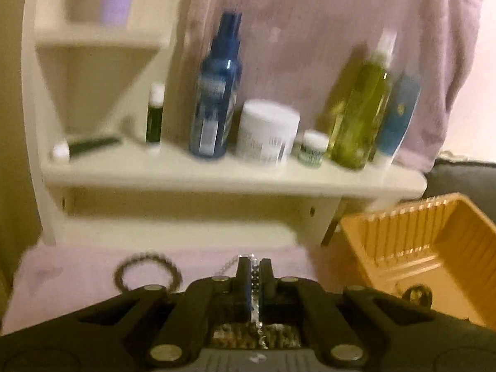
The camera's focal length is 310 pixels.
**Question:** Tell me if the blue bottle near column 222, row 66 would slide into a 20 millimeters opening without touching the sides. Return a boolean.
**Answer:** False

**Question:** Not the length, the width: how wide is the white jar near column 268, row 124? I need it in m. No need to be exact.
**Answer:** 0.06

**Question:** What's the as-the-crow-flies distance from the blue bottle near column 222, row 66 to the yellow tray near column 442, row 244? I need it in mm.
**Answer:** 373

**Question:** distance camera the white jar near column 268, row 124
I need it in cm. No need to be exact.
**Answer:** 31

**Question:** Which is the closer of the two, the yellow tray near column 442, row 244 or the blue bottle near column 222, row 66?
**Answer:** blue bottle

